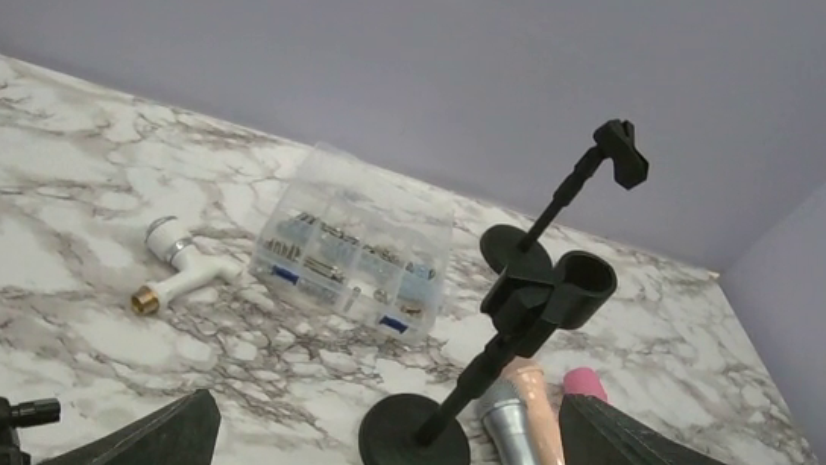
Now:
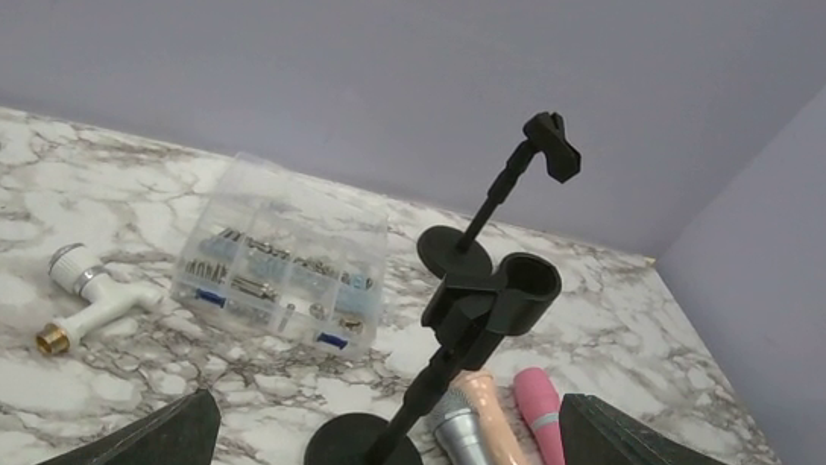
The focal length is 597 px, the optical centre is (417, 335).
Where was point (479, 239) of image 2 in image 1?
[541, 240]
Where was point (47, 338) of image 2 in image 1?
[141, 298]
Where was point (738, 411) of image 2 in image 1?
[792, 432]
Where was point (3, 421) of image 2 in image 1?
[99, 369]
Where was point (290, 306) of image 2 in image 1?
[356, 289]
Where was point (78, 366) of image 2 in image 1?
[164, 327]
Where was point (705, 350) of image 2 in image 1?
[763, 368]
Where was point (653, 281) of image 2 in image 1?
[715, 296]
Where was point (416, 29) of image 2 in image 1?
[496, 33]
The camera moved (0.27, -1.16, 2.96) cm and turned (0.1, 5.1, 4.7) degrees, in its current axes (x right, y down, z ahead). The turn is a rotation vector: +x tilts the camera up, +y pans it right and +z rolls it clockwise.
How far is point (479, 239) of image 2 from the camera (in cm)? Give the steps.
Match in image 1: (541, 240)
Lens distortion: small
Without the rotation = (541, 240) rotated by (-0.1, -5.1, -4.7) degrees = (478, 235)
Disparity in y = 235 - 239 = -4 px, too small to triangulate
Estimated depth ≈ 87.3 cm
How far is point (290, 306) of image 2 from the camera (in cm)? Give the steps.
Match in image 1: (356, 289)
Lens distortion: small
Without the rotation = (356, 289) rotated by (-0.1, -5.1, -4.7) degrees = (298, 297)
Disparity in y = 297 - 306 = -9 px, too small to triangulate
Estimated depth ≈ 61.1 cm
